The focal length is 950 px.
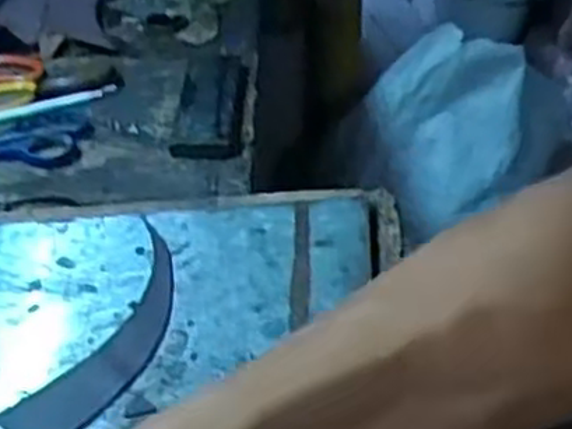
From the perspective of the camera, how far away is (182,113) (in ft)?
2.772

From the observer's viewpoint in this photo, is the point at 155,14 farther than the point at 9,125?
Yes

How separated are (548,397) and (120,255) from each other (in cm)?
39.3

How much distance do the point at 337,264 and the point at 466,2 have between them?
1.873 meters

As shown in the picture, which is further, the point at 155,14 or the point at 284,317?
the point at 155,14

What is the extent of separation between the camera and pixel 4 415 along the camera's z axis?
1.872ft

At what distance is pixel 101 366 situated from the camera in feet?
1.977

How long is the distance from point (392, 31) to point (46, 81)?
1.545 meters

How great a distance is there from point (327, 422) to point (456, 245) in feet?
0.274

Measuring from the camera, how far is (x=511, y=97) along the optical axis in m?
1.331

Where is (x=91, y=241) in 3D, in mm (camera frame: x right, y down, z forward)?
(-139, 19, 680)

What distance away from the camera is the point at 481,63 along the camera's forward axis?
130.9 centimetres

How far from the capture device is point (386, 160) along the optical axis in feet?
4.473

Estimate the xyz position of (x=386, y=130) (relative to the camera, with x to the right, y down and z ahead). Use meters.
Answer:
(0.142, -0.119, 1.350)

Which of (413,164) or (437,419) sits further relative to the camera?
(413,164)

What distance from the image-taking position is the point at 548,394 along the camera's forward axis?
1.109 ft

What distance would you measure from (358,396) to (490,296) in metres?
0.058

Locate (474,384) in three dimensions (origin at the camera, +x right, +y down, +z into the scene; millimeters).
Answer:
(65, 59, 328)

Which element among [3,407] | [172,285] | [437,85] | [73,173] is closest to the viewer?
[3,407]

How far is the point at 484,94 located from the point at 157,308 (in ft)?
2.688

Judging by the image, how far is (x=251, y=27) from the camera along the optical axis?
985 millimetres

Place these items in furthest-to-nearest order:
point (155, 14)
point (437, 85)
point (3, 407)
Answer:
point (437, 85) > point (155, 14) > point (3, 407)

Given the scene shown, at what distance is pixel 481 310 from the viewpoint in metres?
0.324
